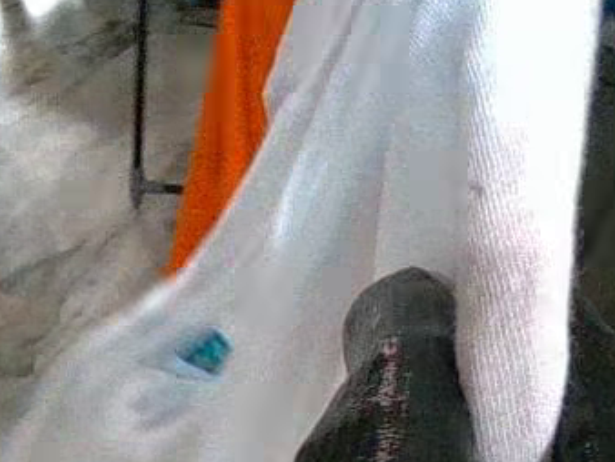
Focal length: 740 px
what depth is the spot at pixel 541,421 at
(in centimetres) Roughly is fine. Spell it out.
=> Six centimetres.
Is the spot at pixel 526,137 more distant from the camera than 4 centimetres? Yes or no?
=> Yes.
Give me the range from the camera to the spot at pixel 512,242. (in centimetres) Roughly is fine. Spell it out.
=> Seven centimetres.
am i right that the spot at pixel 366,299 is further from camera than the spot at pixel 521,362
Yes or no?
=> Yes.
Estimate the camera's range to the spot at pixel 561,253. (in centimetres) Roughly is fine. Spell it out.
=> Seven centimetres.
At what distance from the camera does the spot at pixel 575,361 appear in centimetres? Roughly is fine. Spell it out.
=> Six centimetres.
